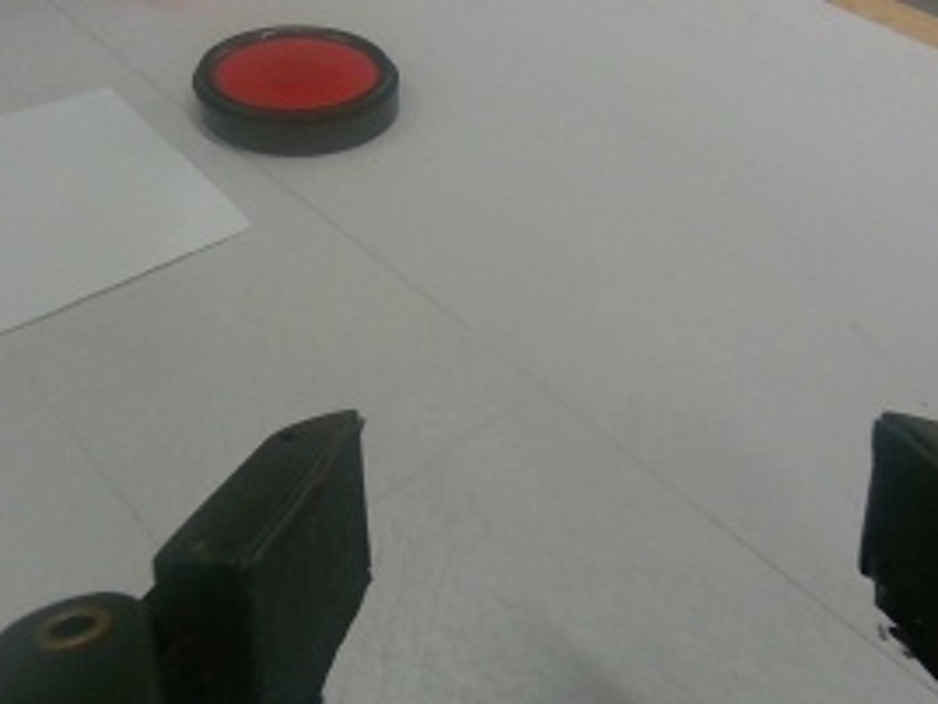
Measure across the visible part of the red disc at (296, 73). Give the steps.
Real size ~ 5.5 cm
Edge pixels: (215, 73), (379, 73)
Size in pixels = 379 - 215 = 164 px
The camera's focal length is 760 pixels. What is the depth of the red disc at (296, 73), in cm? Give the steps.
Distance = focal length * real size / size in pixels = 760 * 5.5 / 164 = 25.5 cm
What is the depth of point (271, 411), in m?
0.181
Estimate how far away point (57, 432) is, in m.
0.172
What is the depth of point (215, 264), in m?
0.213
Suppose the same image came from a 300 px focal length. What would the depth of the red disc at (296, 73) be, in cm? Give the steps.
Distance = focal length * real size / size in pixels = 300 * 5.5 / 164 = 10.1 cm
